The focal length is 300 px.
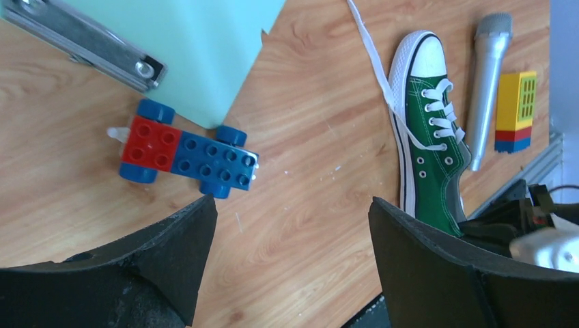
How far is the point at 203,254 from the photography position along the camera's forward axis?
12.7 cm

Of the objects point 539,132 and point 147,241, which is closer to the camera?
point 147,241

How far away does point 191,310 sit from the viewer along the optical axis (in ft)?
0.375

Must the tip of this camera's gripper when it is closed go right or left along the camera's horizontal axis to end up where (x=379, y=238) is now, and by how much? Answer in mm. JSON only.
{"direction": "right", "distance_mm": 38}

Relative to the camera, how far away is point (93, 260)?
6.7 cm

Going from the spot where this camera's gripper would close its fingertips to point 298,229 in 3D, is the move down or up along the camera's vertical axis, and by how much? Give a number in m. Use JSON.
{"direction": "down", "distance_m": 0.053}

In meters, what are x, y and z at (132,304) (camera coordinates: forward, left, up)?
(0.071, 0.040, -0.034)

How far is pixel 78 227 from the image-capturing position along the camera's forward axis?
0.743 feet

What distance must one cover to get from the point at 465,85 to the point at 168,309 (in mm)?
515

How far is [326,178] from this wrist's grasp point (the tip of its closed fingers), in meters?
0.200

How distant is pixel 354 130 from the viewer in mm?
357

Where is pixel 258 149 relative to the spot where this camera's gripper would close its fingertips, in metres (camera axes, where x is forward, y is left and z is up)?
(0.146, 0.035, 0.034)

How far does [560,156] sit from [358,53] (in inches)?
27.53

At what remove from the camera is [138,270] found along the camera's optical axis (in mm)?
73

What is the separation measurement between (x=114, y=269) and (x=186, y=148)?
156 millimetres

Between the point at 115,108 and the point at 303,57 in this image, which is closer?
the point at 115,108

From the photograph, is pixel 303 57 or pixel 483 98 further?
pixel 483 98

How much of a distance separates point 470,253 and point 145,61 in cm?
24.3

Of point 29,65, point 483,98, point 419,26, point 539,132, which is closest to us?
point 29,65

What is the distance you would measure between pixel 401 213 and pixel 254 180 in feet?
0.643

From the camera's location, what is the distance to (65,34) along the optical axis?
20.0 cm

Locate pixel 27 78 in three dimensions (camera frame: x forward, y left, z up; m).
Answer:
(0.199, 0.182, 0.060)

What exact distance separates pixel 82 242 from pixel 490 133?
610 millimetres

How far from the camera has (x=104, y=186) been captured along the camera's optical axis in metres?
0.231

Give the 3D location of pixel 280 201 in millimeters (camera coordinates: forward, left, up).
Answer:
(318, 16, -37)

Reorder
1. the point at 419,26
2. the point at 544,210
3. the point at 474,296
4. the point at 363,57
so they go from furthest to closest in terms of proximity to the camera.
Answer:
the point at 419,26 > the point at 363,57 > the point at 544,210 > the point at 474,296

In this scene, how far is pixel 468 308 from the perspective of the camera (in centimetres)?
6.4
